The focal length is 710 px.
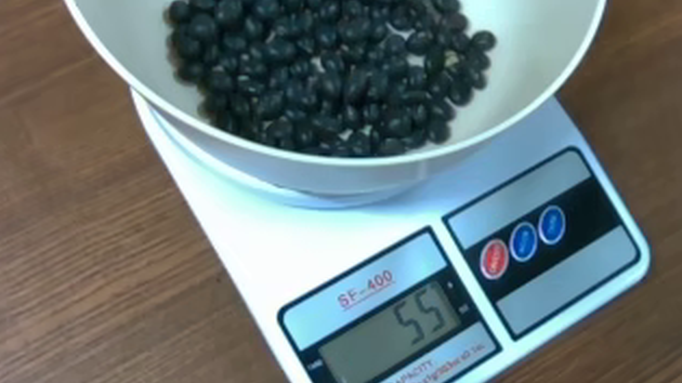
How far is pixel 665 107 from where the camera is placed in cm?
32.2

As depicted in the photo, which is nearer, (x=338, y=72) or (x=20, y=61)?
(x=338, y=72)

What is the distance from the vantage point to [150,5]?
267 millimetres

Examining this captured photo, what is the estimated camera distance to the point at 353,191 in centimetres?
22.3

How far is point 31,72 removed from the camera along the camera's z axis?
31.0 cm

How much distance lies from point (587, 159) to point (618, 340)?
0.08 meters

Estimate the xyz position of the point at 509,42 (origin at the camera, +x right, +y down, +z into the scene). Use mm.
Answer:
(65, -57, 268)

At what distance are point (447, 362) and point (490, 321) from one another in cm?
2.3

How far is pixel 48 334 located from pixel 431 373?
0.14 metres

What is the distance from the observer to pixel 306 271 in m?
0.26

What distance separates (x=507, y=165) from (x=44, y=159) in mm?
185

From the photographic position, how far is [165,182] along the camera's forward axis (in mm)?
295

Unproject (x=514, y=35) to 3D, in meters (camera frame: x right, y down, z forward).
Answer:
(0.066, -0.059, 0.267)

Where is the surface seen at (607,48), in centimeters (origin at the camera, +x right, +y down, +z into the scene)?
(12.8, -6.9, 33.2)

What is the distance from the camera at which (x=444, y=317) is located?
0.26 m

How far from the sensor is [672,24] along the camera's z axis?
339 mm

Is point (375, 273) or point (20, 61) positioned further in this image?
point (20, 61)

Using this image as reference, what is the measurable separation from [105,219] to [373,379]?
124 mm

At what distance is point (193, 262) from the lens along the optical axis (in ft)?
0.93

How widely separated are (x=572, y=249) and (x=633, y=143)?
0.242ft

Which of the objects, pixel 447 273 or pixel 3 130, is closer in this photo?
pixel 447 273
